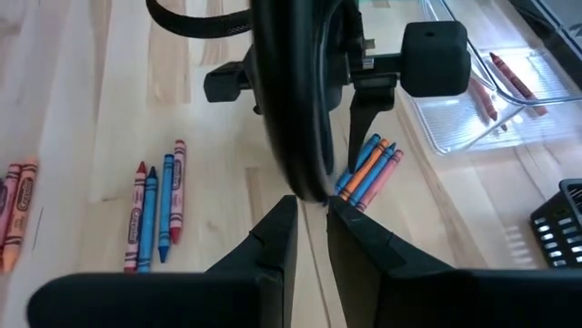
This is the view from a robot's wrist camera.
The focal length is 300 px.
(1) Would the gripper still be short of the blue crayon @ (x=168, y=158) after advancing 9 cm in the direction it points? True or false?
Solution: true
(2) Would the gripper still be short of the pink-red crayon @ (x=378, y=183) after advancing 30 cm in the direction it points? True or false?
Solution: false
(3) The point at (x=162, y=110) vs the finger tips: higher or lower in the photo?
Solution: higher
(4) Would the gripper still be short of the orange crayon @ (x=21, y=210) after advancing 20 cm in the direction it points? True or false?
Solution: false
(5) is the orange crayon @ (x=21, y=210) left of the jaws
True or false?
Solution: true
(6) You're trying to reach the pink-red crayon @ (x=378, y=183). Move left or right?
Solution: right
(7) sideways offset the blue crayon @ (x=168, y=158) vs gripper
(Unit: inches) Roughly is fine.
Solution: 5 left
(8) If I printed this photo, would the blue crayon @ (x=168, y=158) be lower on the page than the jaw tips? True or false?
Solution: false
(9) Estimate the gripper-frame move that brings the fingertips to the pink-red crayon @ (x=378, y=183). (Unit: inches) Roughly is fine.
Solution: 3 right, then 2 down, then 6 forward
